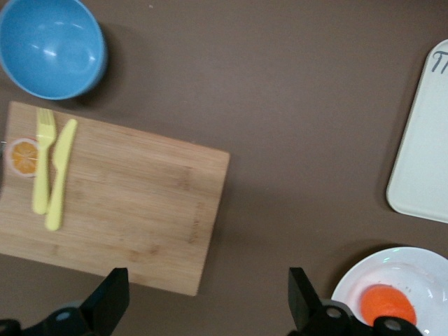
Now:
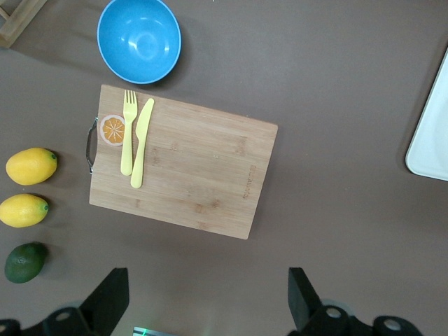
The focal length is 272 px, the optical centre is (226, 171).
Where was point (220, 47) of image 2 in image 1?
[159, 60]
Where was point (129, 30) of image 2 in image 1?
[44, 36]
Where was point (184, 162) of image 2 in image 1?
[114, 198]
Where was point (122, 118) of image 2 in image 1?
[36, 143]
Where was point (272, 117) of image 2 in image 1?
[223, 143]
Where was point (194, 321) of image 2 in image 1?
out of view
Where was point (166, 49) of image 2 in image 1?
[90, 59]
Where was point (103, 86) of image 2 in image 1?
[13, 103]
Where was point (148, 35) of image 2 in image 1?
[66, 42]
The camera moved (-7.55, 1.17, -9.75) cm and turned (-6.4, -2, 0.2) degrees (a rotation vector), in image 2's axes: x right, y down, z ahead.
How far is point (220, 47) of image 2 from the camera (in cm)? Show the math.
Match in image 1: (159, 60)
Lens distortion: small
Corrected for the turn = (159, 60) rotated by (6.4, 2, -0.2) degrees = (165, 24)
Parallax in x = 165 − 220 = -55 px
Pixels from centre = 165 − 226 = -61 px
Depth = (focal length × move right − pixels from centre × move ahead) / parallax = (272 × (-7.55) − (-61) × (-9.75)) / (-55) = (-2053.6 − 594.75) / (-55) = -2648.35 / (-55) = 48.2 cm
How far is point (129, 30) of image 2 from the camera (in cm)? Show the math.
Match in image 1: (44, 36)
Lens distortion: small
Corrected for the turn = (44, 36) rotated by (6.4, 2, -0.2) degrees = (46, 0)
Parallax in x = 46 − 129 = -83 px
Pixels from centre = 46 − 226 = -180 px
Depth = (focal length × move right − pixels from centre × move ahead) / parallax = (272 × (-7.55) − (-180) × (-9.75)) / (-83) = (-2053.6 − 1755) / (-83) = -3808.6 / (-83) = 45.9 cm
